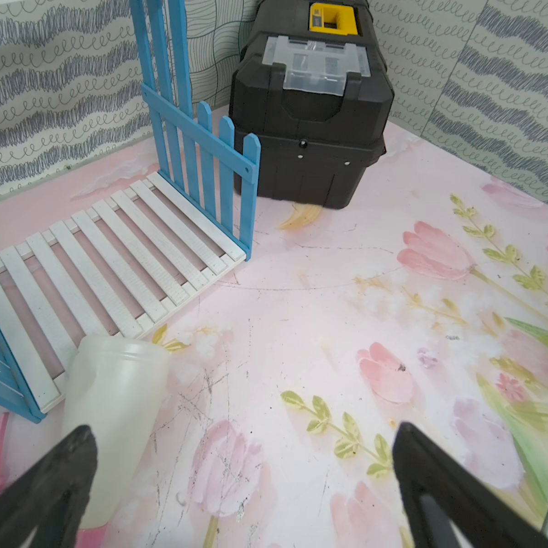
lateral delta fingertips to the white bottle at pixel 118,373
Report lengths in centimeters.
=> left 10.2
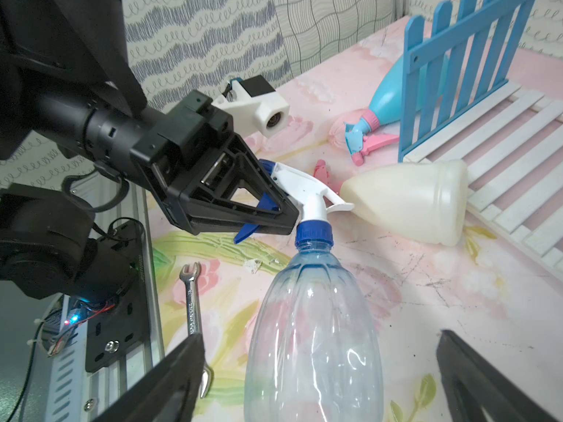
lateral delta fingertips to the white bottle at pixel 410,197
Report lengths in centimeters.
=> right 8.8
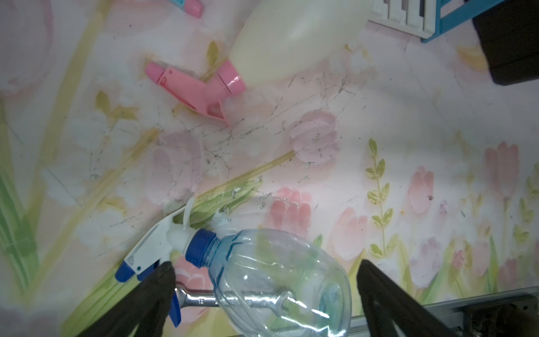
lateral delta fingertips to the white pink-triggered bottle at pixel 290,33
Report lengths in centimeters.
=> right 2.1
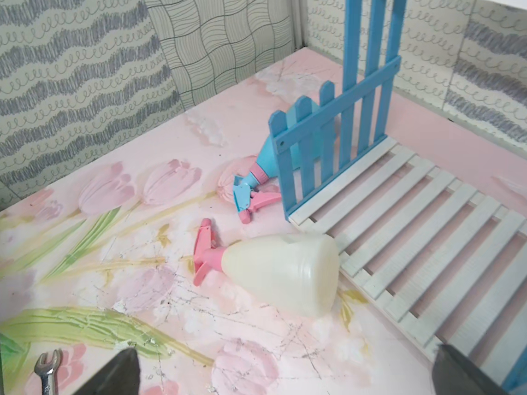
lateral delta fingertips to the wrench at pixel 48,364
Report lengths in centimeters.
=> left 26.7
